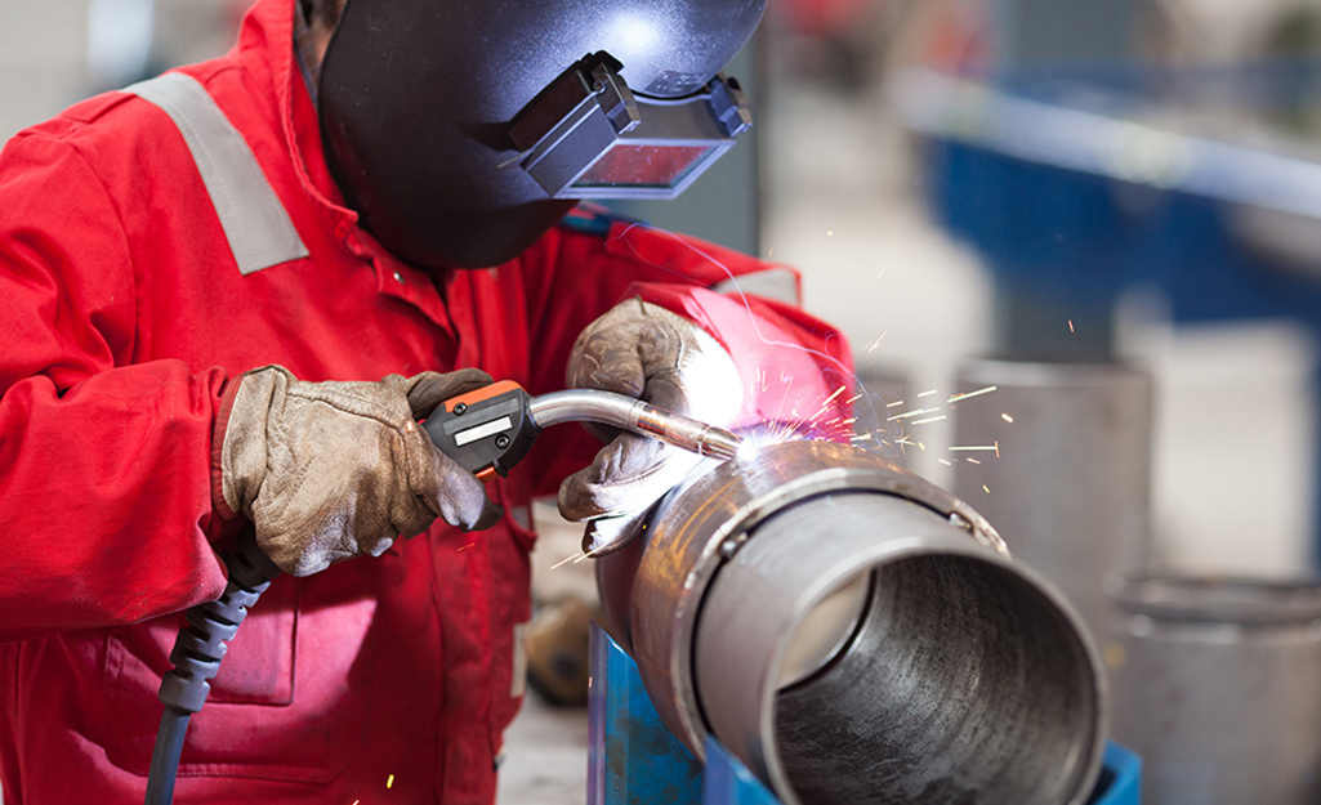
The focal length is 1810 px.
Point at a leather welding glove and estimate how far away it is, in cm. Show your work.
Position in the image: (340, 466)
Opposite edges: (214, 464), (481, 482)
Apparent span = sqrt((481 - 214)^2 + (482 - 464)^2) = 268 px
Physical span: about 18.1 cm
Distance = focal length * physical span / apparent span = 1810 * 18.1 / 268 = 122.2 cm
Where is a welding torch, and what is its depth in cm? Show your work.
Position in the image: (523, 417)
Opposite edges: (423, 425), (740, 441)
Apparent span = sqrt((740 - 423)^2 + (441 - 425)^2) = 317 px
Physical span: about 21.8 cm
Distance = focal length * physical span / apparent span = 1810 * 21.8 / 317 = 124.5 cm
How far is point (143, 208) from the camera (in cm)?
131.2
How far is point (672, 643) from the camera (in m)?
1.146
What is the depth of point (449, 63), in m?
1.309
